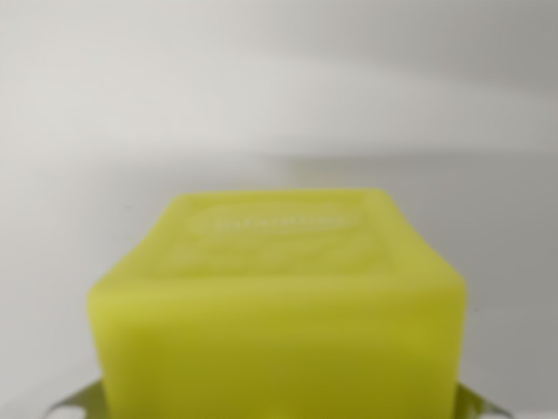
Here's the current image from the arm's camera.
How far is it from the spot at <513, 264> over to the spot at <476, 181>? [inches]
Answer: 1.4 in
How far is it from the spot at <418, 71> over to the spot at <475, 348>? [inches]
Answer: 4.2 in
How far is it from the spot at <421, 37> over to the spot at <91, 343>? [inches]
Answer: 6.4 in
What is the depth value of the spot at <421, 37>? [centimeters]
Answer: 13.8 cm
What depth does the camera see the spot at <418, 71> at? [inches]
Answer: 5.6 in
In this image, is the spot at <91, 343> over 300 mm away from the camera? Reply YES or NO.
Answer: NO
